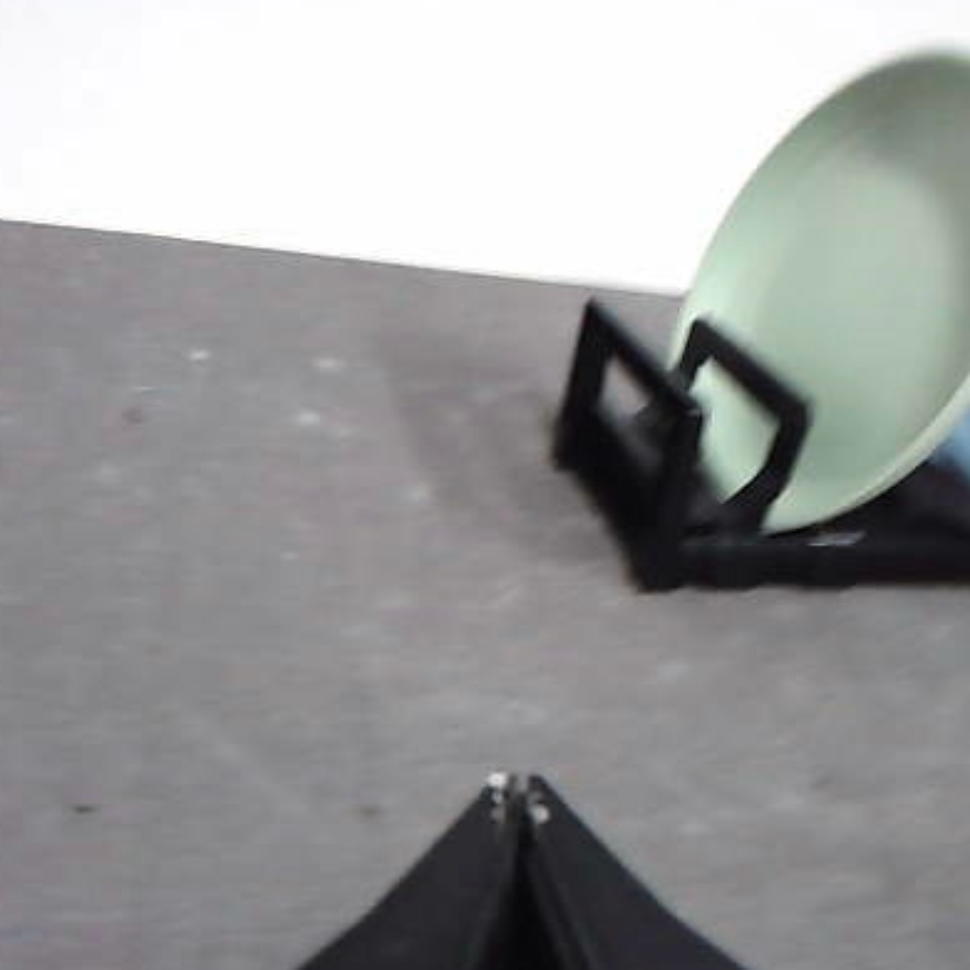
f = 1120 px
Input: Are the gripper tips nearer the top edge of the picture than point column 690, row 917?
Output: Yes.
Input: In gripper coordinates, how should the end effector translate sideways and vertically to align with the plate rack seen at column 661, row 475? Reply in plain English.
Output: The sideways and vertical offset from the gripper's axis to the plate rack seen at column 661, row 475 is 0.056 m right and 0.040 m down.
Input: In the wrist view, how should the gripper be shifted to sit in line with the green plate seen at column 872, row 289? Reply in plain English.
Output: 0.148 m right and 0.023 m up, then it's aligned.
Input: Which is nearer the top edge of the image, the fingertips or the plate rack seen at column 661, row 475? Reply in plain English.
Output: The plate rack seen at column 661, row 475 is nearer the top of the image than the fingertips.
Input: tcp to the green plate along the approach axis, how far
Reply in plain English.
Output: 0.369 m along the approach axis.
